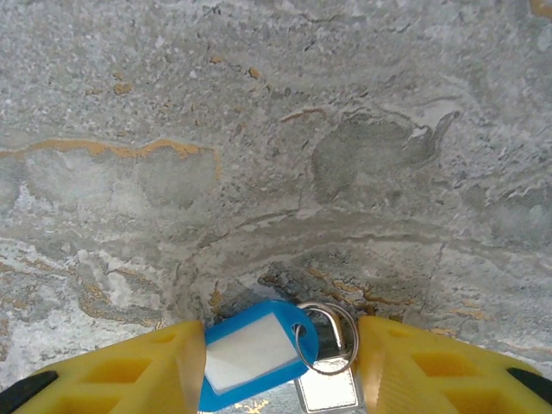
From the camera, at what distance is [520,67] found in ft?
0.248

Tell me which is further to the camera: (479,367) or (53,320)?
(53,320)

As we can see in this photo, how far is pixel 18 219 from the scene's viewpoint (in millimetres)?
94

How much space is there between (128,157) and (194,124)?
20 millimetres

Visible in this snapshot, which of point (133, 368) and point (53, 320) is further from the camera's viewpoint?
point (53, 320)

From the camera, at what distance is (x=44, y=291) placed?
0.099m

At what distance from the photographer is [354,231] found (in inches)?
3.46

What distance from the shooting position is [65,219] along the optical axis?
3.66 inches

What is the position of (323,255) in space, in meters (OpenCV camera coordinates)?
(0.012, 0.013, 0.090)

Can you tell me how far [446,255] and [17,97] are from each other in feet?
0.388

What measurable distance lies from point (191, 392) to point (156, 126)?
0.067 metres

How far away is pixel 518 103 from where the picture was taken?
78mm

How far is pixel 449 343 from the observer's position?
74mm

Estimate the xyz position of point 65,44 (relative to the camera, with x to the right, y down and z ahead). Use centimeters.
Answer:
(-5.2, -4.0, 8.1)

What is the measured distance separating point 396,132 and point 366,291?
4.3 cm

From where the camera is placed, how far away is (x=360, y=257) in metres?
0.090
